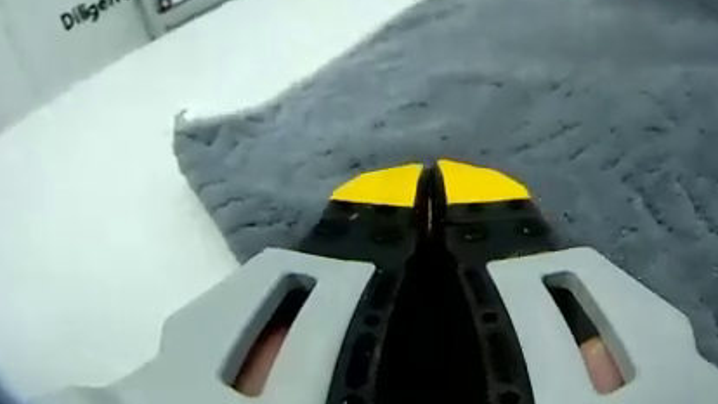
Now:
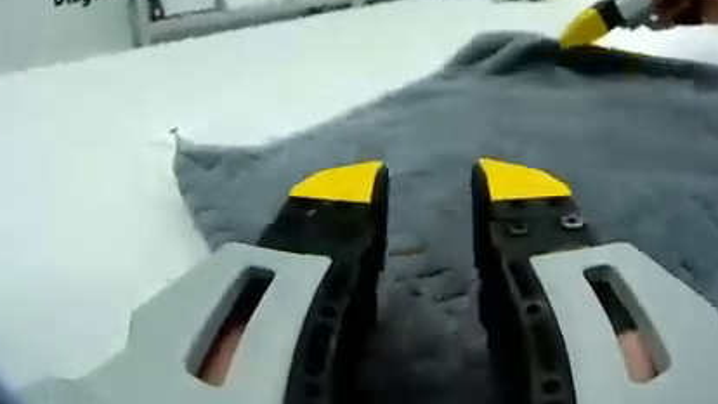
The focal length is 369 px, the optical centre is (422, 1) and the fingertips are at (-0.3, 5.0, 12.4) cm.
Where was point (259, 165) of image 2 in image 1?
[259, 127]
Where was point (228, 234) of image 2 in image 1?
[230, 208]
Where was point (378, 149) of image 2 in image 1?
[378, 89]
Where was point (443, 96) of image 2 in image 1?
[440, 17]
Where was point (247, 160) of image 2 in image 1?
[246, 124]
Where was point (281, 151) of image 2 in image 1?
[280, 108]
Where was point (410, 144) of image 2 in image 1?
[408, 76]
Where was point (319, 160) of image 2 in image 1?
[318, 111]
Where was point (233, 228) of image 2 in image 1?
[235, 199]
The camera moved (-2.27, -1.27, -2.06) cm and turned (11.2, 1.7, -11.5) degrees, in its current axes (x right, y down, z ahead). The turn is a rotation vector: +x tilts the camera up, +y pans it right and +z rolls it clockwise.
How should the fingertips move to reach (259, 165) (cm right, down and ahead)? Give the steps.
Match in image 1: (259, 127)
Lens distortion: large, but it has little effect on this depth
With the camera's turn undone = (259, 127) rotated by (-11.2, -1.7, 11.5) degrees = (200, 175)
Shift in x = 200 - 259 = -59 px
Pixels from centre = 200 - 422 = -222 px
Depth = (focal length * move right - pixels from centre * move ahead) / shift = (369 * (-2.27) - (-222) * (-2.06)) / (-59) = (-837.63 - 457.32) / (-59) = -1294.95 / (-59) = 21.9 cm
Right of the camera: about -11.3 cm
Down from the camera: about 11.3 cm
From the fingertips = (right, down, depth) - fingertips = (-11.3, 11.3, 21.9) - (-0.3, 5.0, 12.4) = (-11.0, 6.3, 9.5) cm
If I closed now, would that point be between the fingertips? no
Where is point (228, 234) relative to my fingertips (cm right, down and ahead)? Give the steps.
Match in image 1: (230, 208)
Lens distortion: too large to triangulate
Depth by eye: about 14.1 cm
Right of the camera: about -10.0 cm
Down from the camera: about 12.0 cm
From the fingertips = (right, down, depth) - fingertips = (-10.0, 12.0, 14.1) - (-0.3, 5.0, 12.4) = (-9.7, 7.0, 1.7) cm
If I closed now, would that point be between the fingertips? no
